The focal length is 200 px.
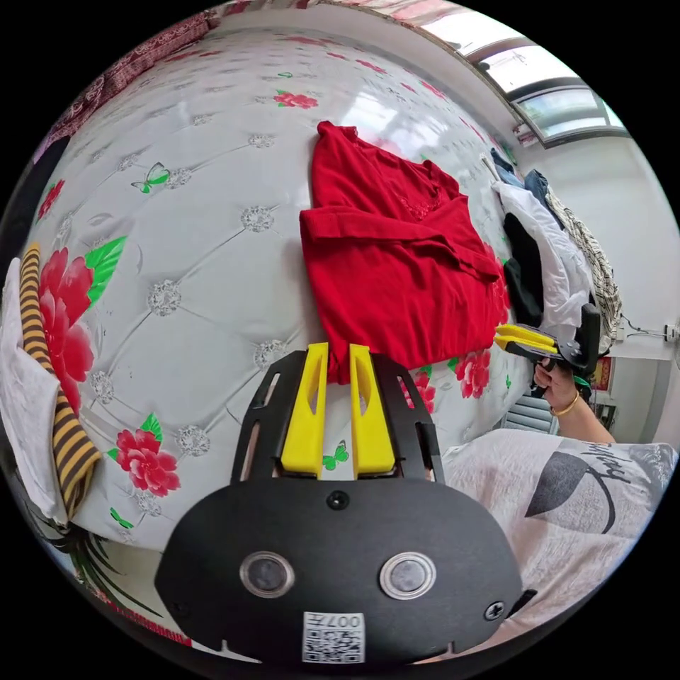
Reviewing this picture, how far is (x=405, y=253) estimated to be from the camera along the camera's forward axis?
20.5 cm

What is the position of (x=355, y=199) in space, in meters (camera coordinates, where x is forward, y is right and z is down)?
(0.185, 0.015, -0.161)

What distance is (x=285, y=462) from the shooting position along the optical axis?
2.36 inches

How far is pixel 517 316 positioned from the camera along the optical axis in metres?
0.364

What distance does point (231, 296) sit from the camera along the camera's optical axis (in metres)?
0.144

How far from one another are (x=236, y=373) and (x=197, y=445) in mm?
74

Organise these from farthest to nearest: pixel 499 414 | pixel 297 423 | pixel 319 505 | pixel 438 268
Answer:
pixel 499 414 → pixel 438 268 → pixel 297 423 → pixel 319 505

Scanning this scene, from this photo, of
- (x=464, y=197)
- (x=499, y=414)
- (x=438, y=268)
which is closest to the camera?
(x=438, y=268)

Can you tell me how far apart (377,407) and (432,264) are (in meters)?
0.212

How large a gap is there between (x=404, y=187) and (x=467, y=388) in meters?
0.313

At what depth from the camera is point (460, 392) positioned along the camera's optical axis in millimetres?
262

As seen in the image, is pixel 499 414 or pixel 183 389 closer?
pixel 183 389

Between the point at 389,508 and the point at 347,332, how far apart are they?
5.83 inches

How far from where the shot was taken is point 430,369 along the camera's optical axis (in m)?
0.236

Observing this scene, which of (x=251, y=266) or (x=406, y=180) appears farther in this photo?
(x=406, y=180)

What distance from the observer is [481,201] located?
13.31 inches

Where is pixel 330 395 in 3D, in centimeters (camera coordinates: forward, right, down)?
(18.1, -1.0, 4.6)

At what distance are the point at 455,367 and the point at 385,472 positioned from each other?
9.76 inches

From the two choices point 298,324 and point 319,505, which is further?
point 298,324

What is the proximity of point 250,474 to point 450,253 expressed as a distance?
30.3cm

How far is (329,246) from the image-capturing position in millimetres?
174

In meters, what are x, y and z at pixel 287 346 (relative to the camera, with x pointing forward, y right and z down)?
(0.165, -0.045, 0.000)

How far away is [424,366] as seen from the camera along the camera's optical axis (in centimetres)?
23.2
